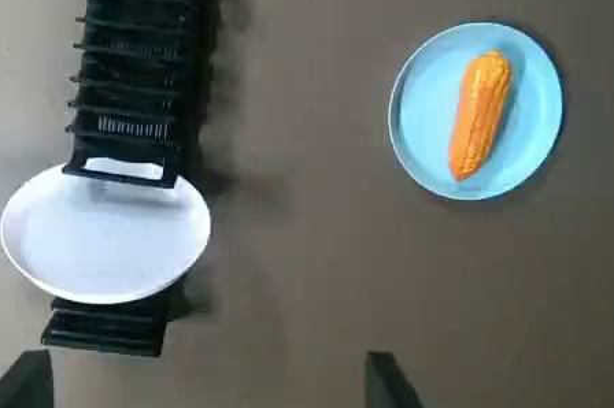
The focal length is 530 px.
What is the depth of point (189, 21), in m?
0.510
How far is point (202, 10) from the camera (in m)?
0.526
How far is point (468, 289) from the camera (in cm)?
60.8
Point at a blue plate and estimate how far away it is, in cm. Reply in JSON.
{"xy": [424, 100], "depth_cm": 56.5}
